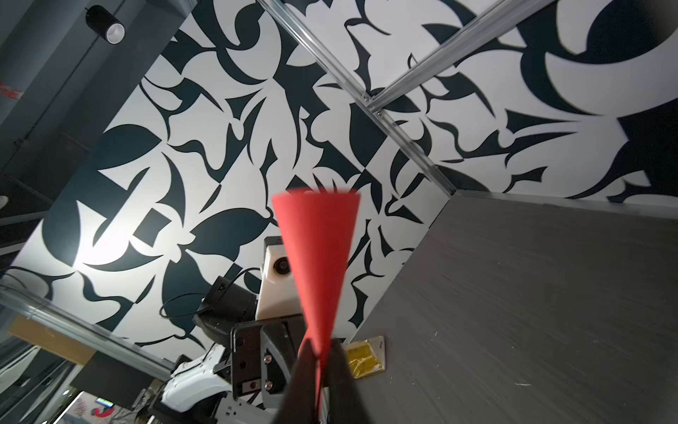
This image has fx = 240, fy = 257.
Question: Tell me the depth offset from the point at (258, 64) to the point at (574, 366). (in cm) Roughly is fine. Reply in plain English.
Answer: Something like -31 centimeters.

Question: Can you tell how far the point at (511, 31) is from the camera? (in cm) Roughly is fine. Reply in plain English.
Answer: Estimated at 34 centimeters.

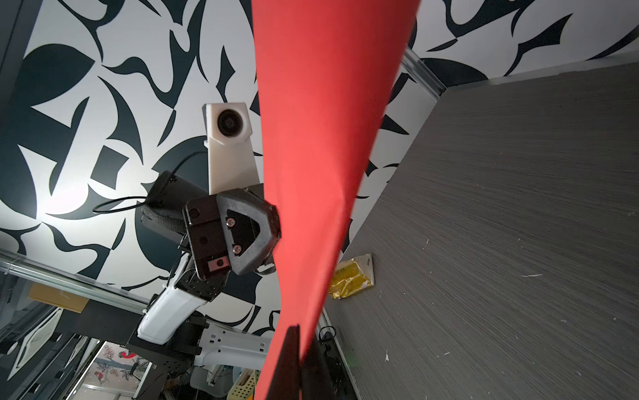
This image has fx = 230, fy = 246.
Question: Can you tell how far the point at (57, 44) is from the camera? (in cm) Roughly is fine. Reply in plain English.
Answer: Estimated at 49 centimeters.

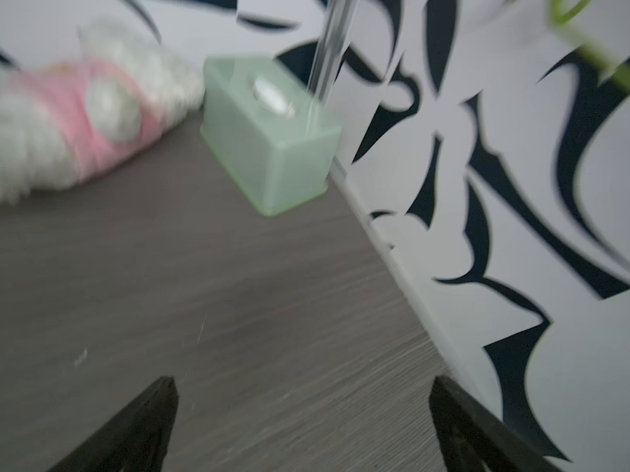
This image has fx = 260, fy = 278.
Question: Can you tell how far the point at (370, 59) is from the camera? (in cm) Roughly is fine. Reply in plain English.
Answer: Estimated at 41 centimeters.

